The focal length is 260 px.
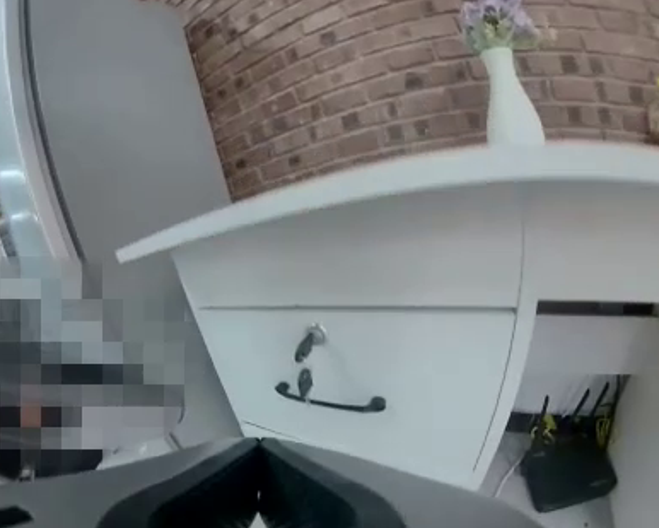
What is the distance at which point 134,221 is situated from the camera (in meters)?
0.450

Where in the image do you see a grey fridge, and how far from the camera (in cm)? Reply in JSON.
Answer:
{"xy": [106, 173], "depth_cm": 39.8}

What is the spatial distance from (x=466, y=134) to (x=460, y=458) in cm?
63.0

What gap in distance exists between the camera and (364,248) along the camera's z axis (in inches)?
7.10

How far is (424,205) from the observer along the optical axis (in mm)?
160

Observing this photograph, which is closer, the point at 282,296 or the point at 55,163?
the point at 282,296

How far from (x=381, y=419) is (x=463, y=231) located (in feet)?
0.584

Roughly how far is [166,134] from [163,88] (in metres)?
0.146

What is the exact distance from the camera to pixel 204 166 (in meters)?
0.672

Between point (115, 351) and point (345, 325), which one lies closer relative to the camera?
point (345, 325)

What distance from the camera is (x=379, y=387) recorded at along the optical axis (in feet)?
0.695

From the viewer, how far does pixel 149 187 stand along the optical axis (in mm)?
495

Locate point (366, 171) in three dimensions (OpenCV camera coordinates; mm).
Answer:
(17, -41, 117)

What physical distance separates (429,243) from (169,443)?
660mm

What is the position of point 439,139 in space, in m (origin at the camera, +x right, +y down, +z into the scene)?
(0.262, -0.292, 0.598)

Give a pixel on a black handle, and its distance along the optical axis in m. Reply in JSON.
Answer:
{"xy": [335, 404], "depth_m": 0.225}

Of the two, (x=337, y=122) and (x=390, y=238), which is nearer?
(x=390, y=238)

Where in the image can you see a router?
[571,463]

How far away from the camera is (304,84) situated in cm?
65.2

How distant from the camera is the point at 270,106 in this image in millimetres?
700
